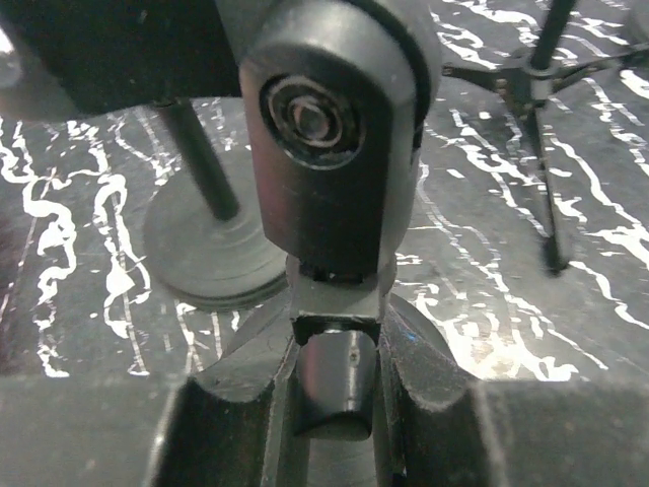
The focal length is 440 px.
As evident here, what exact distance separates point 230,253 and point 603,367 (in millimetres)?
210

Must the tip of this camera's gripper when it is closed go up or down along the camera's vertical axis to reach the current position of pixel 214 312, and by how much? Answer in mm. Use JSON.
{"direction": "down", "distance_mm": 20}

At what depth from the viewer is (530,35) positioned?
1.156ft

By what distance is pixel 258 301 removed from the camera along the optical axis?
0.831 feet

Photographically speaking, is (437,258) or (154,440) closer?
(154,440)

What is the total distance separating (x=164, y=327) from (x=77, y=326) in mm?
52

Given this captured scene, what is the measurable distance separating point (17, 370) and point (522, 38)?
0.422 metres

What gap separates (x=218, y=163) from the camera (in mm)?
229

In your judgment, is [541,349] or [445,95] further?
[445,95]

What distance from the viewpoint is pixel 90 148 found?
327 millimetres

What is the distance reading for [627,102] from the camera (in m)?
0.307

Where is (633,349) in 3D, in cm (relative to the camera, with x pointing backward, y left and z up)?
(-22.1, -16.4, -5.6)

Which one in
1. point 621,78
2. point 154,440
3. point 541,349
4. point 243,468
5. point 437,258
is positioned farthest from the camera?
point 621,78

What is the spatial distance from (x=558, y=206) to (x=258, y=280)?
183 mm

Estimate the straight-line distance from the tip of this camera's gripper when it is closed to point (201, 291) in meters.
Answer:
0.120

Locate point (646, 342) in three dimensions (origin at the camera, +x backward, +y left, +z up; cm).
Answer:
(-22.2, -17.2, -5.3)

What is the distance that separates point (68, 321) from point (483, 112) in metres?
0.303

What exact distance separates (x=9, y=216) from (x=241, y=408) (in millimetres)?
327

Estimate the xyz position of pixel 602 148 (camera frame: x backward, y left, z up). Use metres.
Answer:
(-0.288, -0.191, 0.065)

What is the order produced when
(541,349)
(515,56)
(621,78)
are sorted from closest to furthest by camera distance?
(541,349)
(515,56)
(621,78)

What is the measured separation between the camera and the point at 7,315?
0.264 m

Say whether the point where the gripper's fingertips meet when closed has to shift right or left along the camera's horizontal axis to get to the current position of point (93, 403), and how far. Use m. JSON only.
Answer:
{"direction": "left", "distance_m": 0.024}

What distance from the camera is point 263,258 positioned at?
251 mm

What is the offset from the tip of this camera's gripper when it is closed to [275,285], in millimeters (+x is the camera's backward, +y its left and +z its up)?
(-100, 33, -5)

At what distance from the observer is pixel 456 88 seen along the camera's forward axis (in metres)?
0.327

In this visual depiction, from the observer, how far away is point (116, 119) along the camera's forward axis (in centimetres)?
34.0
